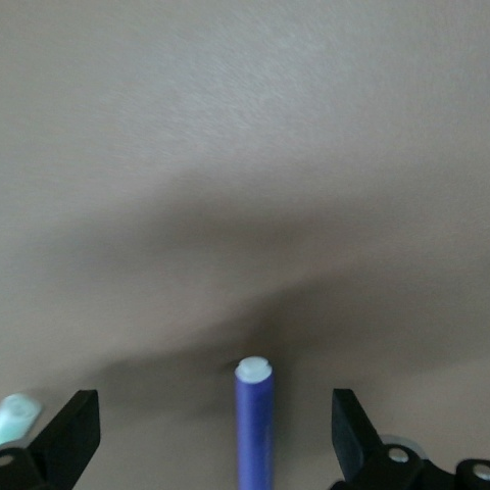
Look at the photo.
From the camera's view, which side of the light green pen at pixel <18, 410> faces away from the purple pen at pixel <254, 378>, right or left, so a sideways reach there won't hit the purple pen at pixel <254, 378>? left
If a gripper meant to grasp the rightmost of the purple pen at pixel <254, 378> or the light green pen at pixel <18, 410> in the image slipped onto the other one, which did it end up grasping? the light green pen
